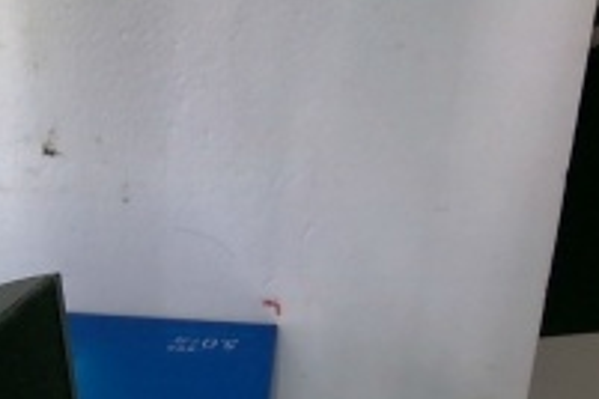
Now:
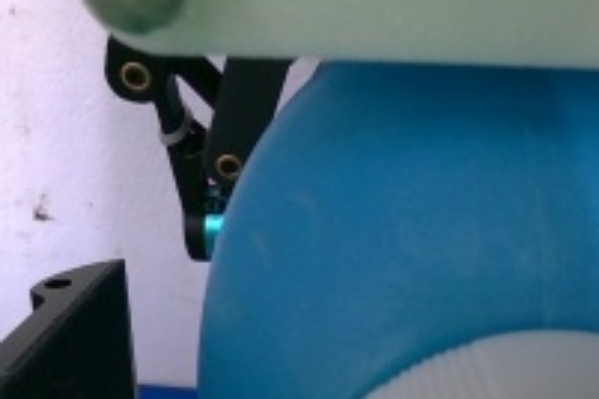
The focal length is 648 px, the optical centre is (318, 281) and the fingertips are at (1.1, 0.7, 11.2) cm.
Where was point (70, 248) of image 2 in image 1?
[78, 184]
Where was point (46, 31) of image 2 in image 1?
out of view
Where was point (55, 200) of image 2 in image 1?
[63, 136]
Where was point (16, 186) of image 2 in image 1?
[25, 122]
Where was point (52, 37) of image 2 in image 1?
out of view
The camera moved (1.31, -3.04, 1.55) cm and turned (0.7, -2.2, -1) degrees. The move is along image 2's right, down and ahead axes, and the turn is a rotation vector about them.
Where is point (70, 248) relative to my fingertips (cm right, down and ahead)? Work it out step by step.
Same point in image 1: (78, 184)
Lens distortion: small
With the camera's turn undone = (78, 184) rotated by (-0.7, 2.2, 1) degrees = (108, 189)
Disparity in y = 189 − 248 = -59 px
Pixels from centre = 189 − 281 = -92 px
Depth = (focal length × move down − pixels from centre × move ahead) ÷ disparity = (648 × (-3.04) − (-92) × 1.55) ÷ (-59) = (-1969.92 − (-142.6)) ÷ (-59) = -1827.32 ÷ (-59) = 31.0 cm
Right of the camera = (x − centre x) × depth ÷ focal length = (70 − 318) × 31.0 ÷ 648 = -11.9 cm
Down from the camera = (y − centre y) × depth ÷ focal length = (248 − 281) × 31.0 ÷ 648 = -1.6 cm
From the fingertips = (right, down, depth) − fingertips = (-11.9, -1.6, 31.0) − (1.1, 0.7, 11.2) = (-13.0, -2.3, 19.8) cm
Between the fingers? no
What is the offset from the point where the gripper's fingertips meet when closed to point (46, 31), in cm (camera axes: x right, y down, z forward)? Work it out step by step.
Same point in image 1: out of view, so can't triangulate
Estimated depth ≈ 27.7 cm
Right of the camera ≈ -11.8 cm
Down from the camera ≈ -10.8 cm
From the fingertips = (right, down, depth) − fingertips = (-11.8, -10.8, 27.7) − (1.1, 0.7, 11.2) = (-12.9, -11.5, 16.5) cm
Between the fingers? no
